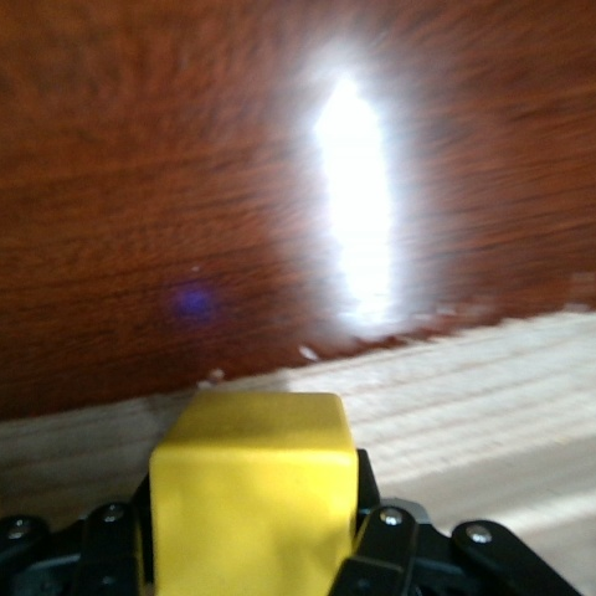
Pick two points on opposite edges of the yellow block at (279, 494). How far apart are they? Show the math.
Physical span ≈ 4.9 cm
Edges: (152, 494), (355, 494)
Span in pixels = 355 - 152 = 203 px
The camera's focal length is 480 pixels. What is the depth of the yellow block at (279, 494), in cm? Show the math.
Depth = focal length * physical span / span in pixels = 480 * 4.9 / 203 = 11.6 cm
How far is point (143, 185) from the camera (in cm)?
10.2
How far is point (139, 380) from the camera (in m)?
0.104
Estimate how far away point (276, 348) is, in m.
0.108
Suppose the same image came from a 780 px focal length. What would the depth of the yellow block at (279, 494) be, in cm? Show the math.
Depth = focal length * physical span / span in pixels = 780 * 4.9 / 203 = 18.8 cm
